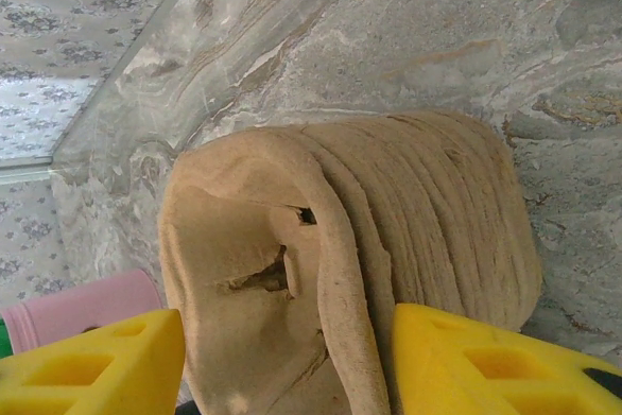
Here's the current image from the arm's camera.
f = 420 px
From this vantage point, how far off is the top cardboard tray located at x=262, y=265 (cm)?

17.7

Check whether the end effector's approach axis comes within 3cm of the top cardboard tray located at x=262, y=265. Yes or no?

no

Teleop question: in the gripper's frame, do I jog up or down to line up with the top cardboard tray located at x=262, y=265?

down

